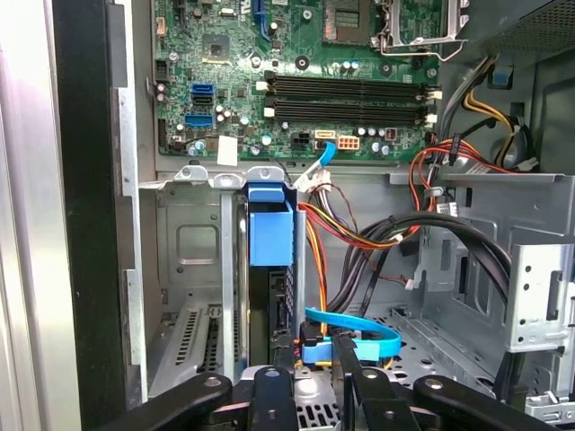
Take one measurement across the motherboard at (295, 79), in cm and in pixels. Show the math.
Physical span ~ 24.7 cm
Opposite edges: (154, 78), (436, 81)
Span in the image = sqrt((436 - 154)**2 + (81 - 78)**2) = 282 px
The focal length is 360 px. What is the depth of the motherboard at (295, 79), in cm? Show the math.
Depth = focal length * physical span / span in the image = 360 * 24.7 / 282 = 31.5 cm
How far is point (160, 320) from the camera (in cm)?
30.4
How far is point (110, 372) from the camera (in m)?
0.154
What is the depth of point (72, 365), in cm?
32.6
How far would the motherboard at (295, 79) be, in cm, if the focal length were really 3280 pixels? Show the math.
Depth = focal length * physical span / span in the image = 3280 * 24.7 / 282 = 287.3 cm
